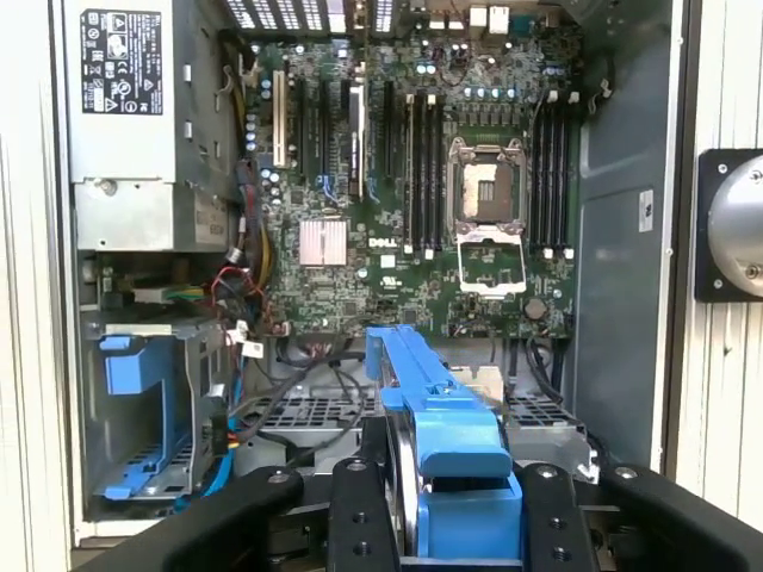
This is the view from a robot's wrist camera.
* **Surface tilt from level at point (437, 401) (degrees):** 88°
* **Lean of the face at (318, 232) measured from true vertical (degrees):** 88°
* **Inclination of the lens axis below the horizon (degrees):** 86°
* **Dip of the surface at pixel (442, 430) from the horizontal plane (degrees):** 71°
